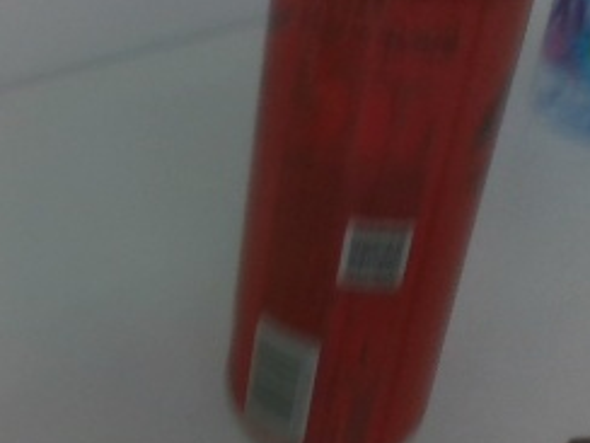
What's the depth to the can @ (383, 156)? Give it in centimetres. 24.4 centimetres.
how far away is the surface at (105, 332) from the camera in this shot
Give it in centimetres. Its depth is about 33.3 centimetres.
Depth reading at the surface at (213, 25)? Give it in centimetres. 51.2 centimetres, roughly.
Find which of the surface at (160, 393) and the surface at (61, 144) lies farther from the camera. My answer is the surface at (61, 144).
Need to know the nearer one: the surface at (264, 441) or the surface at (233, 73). The surface at (264, 441) is nearer the lens.
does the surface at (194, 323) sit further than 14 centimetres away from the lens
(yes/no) yes
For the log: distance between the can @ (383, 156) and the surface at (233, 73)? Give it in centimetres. Approximately 24.1 centimetres.
